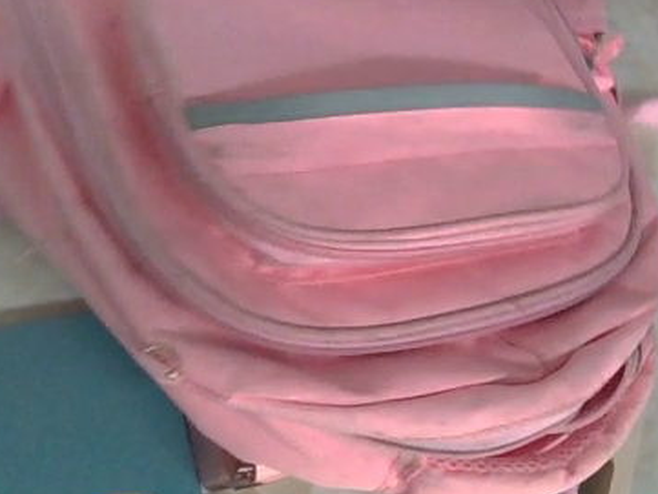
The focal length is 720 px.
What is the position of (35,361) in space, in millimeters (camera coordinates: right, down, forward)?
(-122, 48, 305)

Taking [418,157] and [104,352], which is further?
[104,352]

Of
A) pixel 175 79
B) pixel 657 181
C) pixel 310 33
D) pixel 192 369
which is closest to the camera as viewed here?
pixel 192 369

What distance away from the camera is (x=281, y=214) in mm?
241

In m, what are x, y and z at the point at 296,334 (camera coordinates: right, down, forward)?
(-0.010, 0.029, 0.236)

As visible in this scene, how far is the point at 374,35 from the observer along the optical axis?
317 mm

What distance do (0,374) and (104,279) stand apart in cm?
10.0

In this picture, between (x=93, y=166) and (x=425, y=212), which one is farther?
(x=425, y=212)

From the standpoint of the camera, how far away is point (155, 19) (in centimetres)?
26.1

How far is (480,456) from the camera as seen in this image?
0.811 feet

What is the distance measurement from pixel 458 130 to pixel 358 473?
5.44 inches

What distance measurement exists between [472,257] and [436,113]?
58 millimetres

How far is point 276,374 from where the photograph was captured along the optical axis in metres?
0.228

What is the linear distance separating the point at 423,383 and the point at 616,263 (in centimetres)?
12.1

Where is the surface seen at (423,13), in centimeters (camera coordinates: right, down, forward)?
(4.4, -10.8, 33.4)

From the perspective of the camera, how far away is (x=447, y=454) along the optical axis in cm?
24.5

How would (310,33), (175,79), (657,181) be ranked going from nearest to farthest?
(175,79) < (310,33) < (657,181)

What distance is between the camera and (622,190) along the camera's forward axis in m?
0.322

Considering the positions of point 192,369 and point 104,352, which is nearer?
point 192,369

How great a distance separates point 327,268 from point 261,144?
0.156 feet

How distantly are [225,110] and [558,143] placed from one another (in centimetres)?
15.3

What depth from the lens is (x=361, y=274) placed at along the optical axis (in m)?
0.255

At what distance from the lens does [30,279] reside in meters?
0.327
